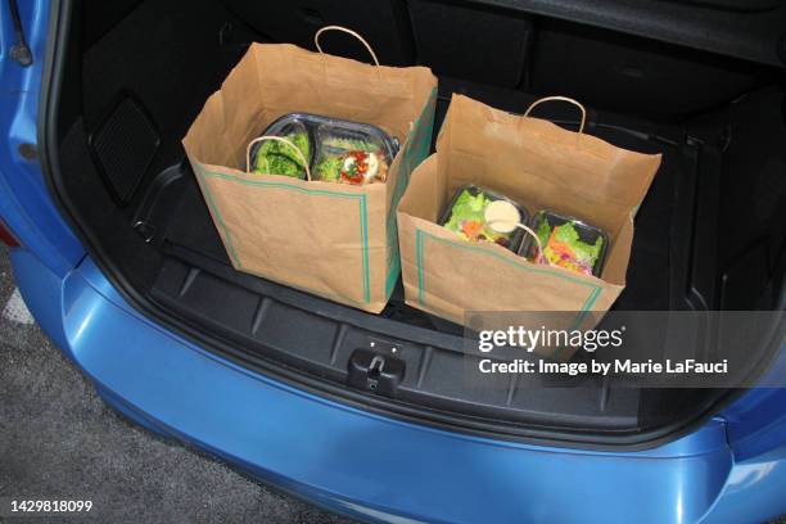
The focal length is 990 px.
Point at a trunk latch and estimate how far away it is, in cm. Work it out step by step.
Location: (375, 371)
Opposite edges: (349, 364), (401, 379)
Apparent size = √((401 - 349)² + (379 - 364)²) = 54 px
Real size ≈ 8.4 cm
Distance = focal length × real size / apparent size = 990 × 8.4 / 54 = 154.0 cm
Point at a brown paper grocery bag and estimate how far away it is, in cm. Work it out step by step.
Location: (311, 211)
Opposite edges: (296, 46), (324, 296)
Apparent size = √((324 - 296)² + (296 - 46)²) = 252 px
Real size ≈ 40.6 cm
Distance = focal length × real size / apparent size = 990 × 40.6 / 252 = 159.5 cm
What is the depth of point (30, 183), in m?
1.468
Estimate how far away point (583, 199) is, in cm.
165.0
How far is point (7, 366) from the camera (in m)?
2.092
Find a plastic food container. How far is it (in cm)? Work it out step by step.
Location: (338, 148)
Opposite edges: (266, 130), (392, 161)
Apparent size = √((392 - 266)² + (161 - 130)²) = 130 px
Real size ≈ 23.1 cm
Distance = focal length × real size / apparent size = 990 × 23.1 / 130 = 175.9 cm
